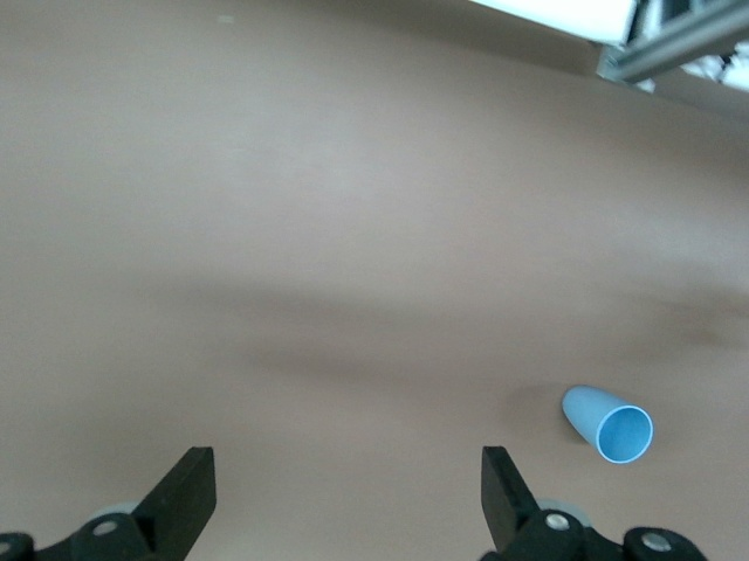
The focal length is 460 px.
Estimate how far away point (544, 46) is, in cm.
56.2
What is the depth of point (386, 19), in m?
0.53
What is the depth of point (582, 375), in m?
0.66
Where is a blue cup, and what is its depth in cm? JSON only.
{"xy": [614, 426], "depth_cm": 59.7}
